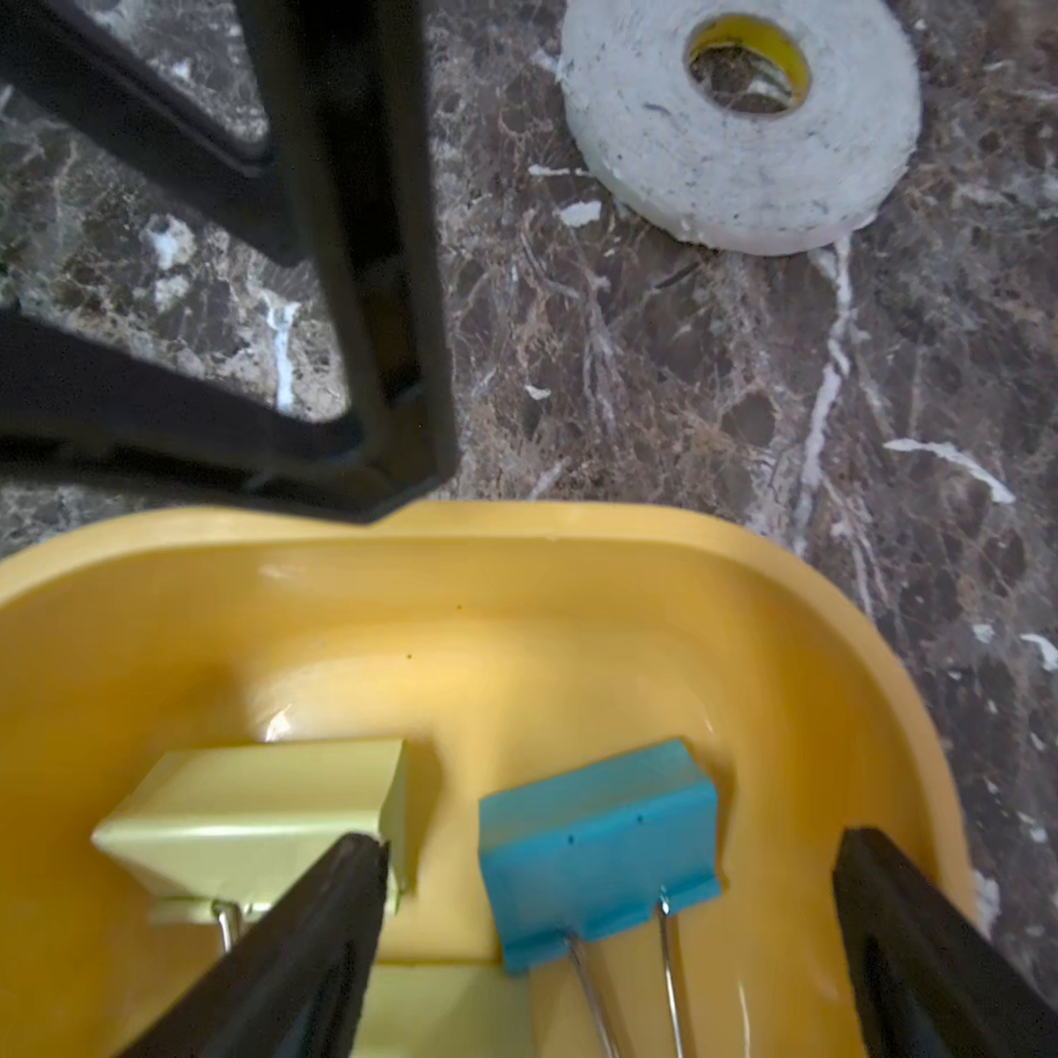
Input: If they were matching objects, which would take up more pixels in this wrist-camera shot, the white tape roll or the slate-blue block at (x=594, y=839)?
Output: The slate-blue block.
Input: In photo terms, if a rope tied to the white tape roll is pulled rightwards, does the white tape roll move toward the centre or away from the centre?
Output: Away from the centre.
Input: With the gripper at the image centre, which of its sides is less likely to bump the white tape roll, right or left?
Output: Left.
